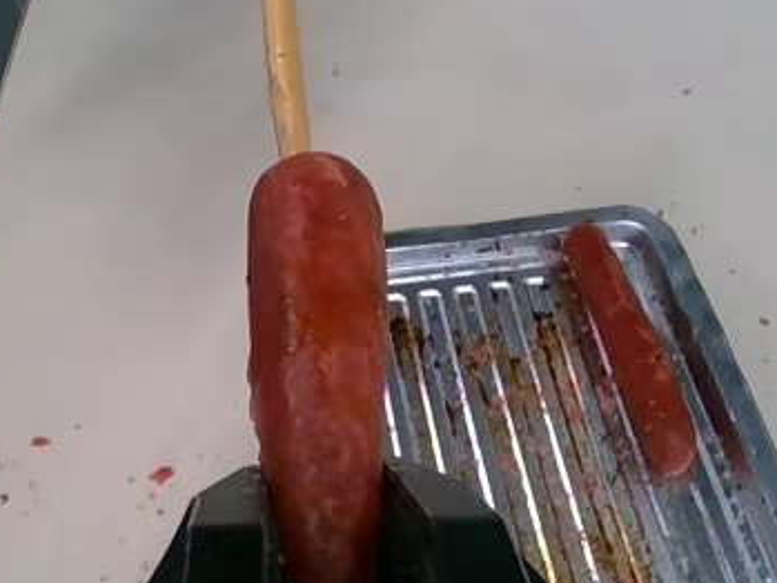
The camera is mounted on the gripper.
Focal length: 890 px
Q1. Looking at the picture, what's the actual width of the sausage at x=644, y=374 (m)? Return JSON.
A1. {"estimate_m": 0.016}

